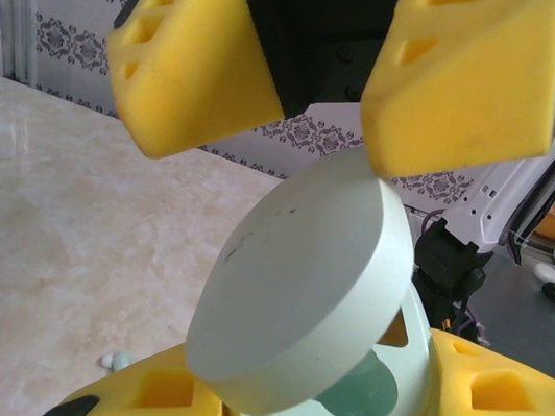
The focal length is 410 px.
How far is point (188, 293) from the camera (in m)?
0.469
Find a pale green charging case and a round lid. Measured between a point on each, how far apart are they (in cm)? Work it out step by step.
Pale green charging case: pixel (344, 411), depth ≈ 6.6 cm
Round lid: pixel (297, 296), depth ≈ 5.8 cm
Offset in the image plane ≈ 2.1 cm
Depth offset = 6.6 − 5.8 = 0.8 cm
Total distance = √(offset in the image plane² + depth offset²) = √(2.1² + 0.8²) = 2.2 cm
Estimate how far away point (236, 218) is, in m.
0.615
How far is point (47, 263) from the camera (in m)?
0.433
